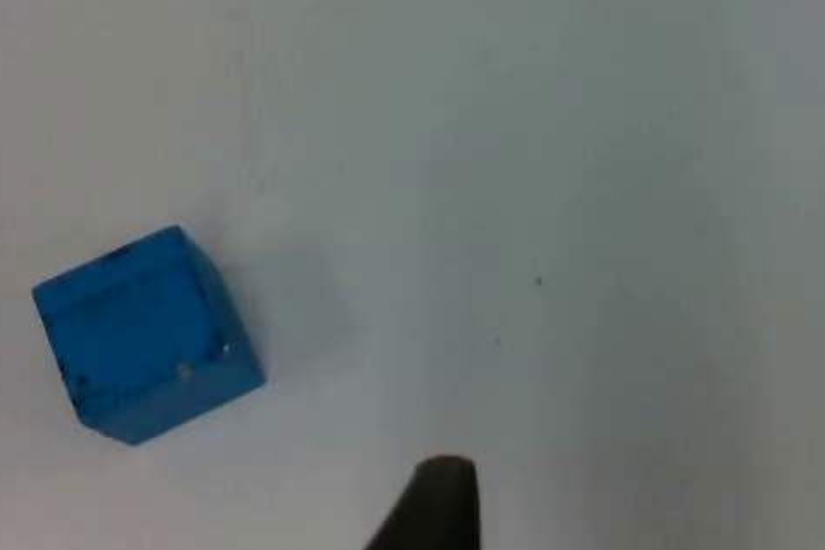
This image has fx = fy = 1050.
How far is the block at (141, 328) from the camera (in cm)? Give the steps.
Physical span ≈ 6.4 cm
Edges: (108, 253), (184, 422)
Apparent span = sqrt((184 - 108)^2 + (422 - 253)^2) = 185 px
Depth = focal length * physical span / apparent span = 1050 * 6.4 / 185 = 36.3 cm
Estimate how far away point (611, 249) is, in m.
0.393
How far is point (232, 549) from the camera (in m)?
0.359
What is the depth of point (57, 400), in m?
0.376
